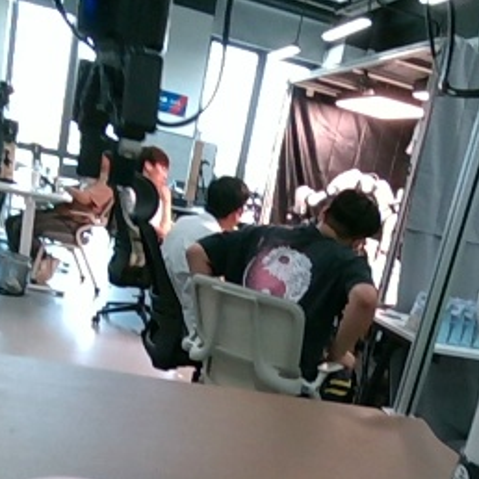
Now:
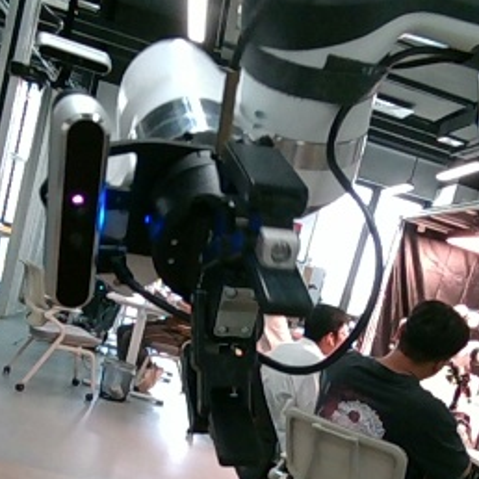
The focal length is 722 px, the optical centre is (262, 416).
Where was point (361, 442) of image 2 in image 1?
[259, 301]
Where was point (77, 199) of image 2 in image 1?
moved
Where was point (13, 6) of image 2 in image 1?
out of view
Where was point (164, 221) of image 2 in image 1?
moved
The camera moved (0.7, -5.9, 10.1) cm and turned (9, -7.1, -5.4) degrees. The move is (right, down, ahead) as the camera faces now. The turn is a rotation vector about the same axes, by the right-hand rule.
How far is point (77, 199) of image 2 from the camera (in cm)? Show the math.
Match in image 1: it moved, so can't triangulate
Depth ≈ 37.3 cm
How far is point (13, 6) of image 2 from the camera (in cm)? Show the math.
Match in image 1: out of view, so can't triangulate
Depth ≈ 122.0 cm
